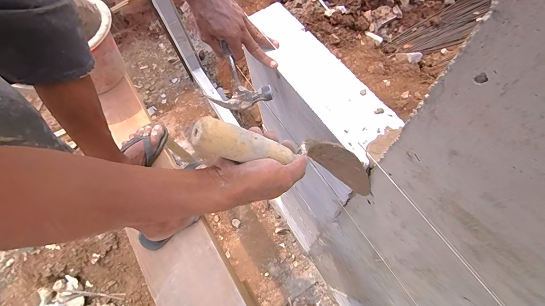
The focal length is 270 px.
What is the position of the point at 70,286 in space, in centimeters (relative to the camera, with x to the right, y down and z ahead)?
(-148.1, 98.0, 195.3)

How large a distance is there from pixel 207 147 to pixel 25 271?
2634mm

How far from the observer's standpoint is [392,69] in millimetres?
2171

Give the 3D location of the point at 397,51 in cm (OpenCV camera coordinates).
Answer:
(116.5, -94.8, 248.0)

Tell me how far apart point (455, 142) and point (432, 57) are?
269.2 cm

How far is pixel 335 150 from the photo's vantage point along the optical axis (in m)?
0.35

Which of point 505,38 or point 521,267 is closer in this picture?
point 505,38

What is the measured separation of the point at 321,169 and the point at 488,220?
1.093ft

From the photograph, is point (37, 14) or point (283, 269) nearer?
point (37, 14)

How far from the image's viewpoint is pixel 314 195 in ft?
2.50

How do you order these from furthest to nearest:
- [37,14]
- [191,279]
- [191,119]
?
[191,119], [191,279], [37,14]

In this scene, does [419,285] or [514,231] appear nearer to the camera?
[514,231]

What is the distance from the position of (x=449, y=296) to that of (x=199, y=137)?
1.309 ft

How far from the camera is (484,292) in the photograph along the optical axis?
11.07 inches

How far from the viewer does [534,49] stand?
14.4cm

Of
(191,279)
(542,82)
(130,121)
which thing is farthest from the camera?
(130,121)

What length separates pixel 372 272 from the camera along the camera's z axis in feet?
2.16

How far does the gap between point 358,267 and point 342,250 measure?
0.07 metres

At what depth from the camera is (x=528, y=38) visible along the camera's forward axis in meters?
0.14

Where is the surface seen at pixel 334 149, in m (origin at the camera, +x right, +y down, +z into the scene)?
(0.083, -0.004, 0.352)

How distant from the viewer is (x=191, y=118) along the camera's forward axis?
2.71 meters

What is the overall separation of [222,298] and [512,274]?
51.8cm

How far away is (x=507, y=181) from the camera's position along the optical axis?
7.74 inches
